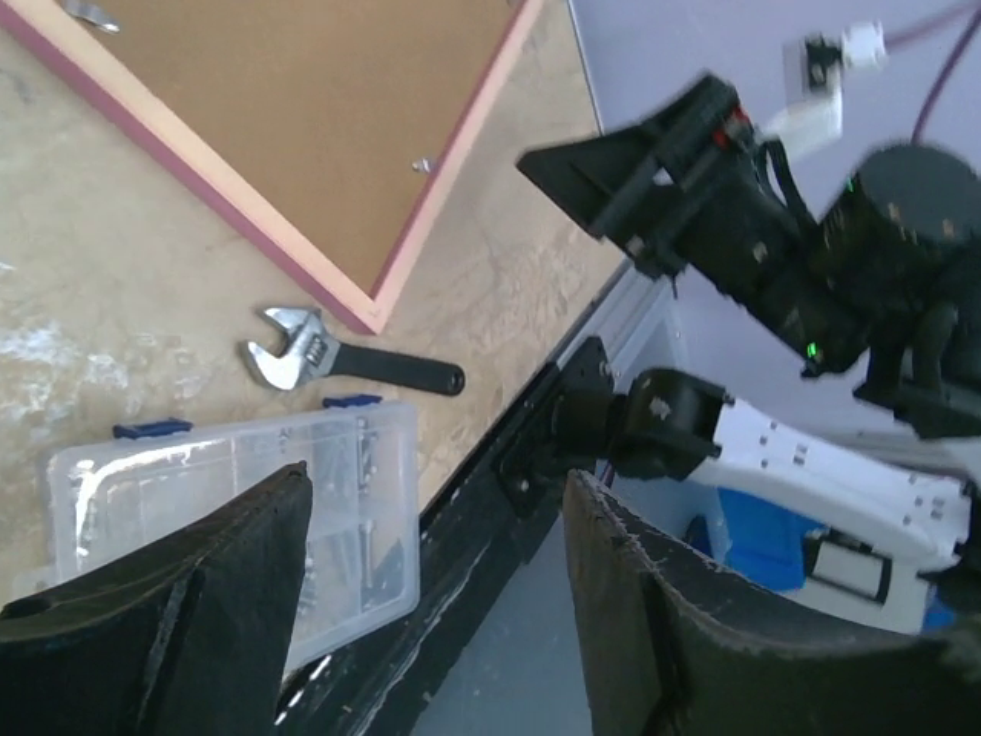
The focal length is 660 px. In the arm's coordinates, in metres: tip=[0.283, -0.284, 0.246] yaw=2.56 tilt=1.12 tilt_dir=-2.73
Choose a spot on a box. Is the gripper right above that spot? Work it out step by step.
Box: pixel (131, 486)
Going straight down, the gripper lands at: (71, 429)
Error right in the picture ~ 0.010 m
Error up in the picture ~ -0.023 m
Picture right, in the arm's axes = (cos(yaw), sin(yaw)) = (cos(2.56), sin(2.56)) = (-0.836, 0.549)
Picture up, in the arm's axes = (-sin(yaw), cos(yaw)) = (-0.549, -0.836)
Move = error right * picture right + error up * picture up = 0.010 * (-0.836, 0.549) + (-0.023) * (-0.549, -0.836) = (0.004, 0.025) m
Target = tip + move = (0.283, -0.284) + (0.004, 0.025) = (0.287, -0.259) m
Distance to move = sqrt(0.004**2 + 0.025**2) = 0.025 m
Lined up (within 0.02 m)? 0.025 >= 0.02, so no
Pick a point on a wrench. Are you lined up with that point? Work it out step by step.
Wrench: pixel (316, 356)
Going straight down, the gripper lands at: (71, 429)
Error right in the picture ~ 0.131 m
Error up in the picture ~ 0.038 m
Picture right, in the arm's axes = (cos(yaw), sin(yaw)) = (cos(2.56), sin(2.56)) = (-0.836, 0.549)
Picture up, in the arm's axes = (-sin(yaw), cos(yaw)) = (-0.549, -0.836)
Move = error right * picture right + error up * picture up = 0.131 * (-0.836, 0.549) + 0.038 * (-0.549, -0.836) = (-0.130, 0.040) m
Target = tip + move = (0.283, -0.284) + (-0.130, 0.040) = (0.153, -0.244) m
Distance to move = sqrt((-0.130)**2 + 0.040**2) = 0.136 m
Lined up (within 0.02 m)? 0.136 >= 0.02, so no
